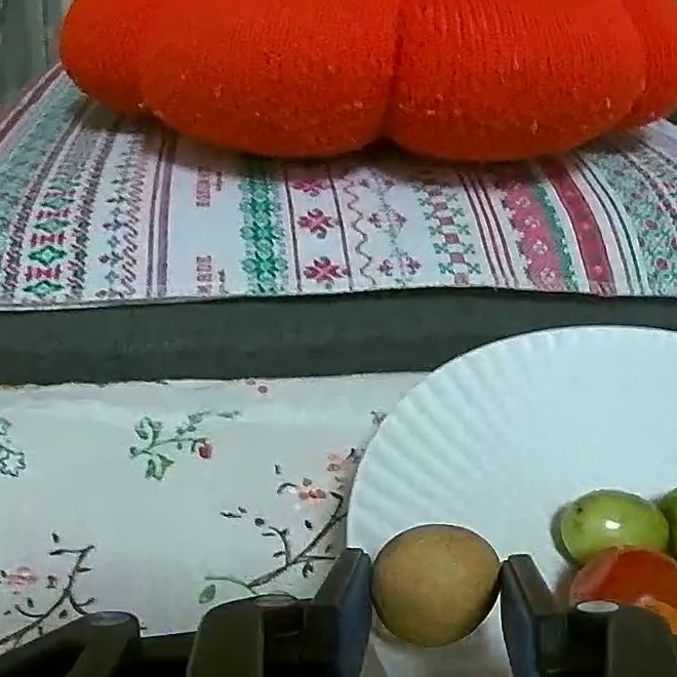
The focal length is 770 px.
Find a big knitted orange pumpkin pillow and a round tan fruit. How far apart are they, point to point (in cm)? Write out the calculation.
Big knitted orange pumpkin pillow: pixel (425, 32), depth ≈ 30.2 cm
Round tan fruit: pixel (431, 573), depth ≈ 14.3 cm
Gap in the image plane ≈ 18.9 cm
Depth gap = 30.2 − 14.3 = 15.9 cm
Straight-line distance = √(gap in the image plane² + depth gap²) = √(18.9² + 15.9²) = 24.7 cm
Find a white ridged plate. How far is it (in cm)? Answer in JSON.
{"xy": [533, 421], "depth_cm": 26.2}
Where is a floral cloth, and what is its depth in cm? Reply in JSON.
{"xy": [77, 203], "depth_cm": 31.2}
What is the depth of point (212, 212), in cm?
32.2
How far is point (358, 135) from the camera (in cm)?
33.4
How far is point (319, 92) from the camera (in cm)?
30.7
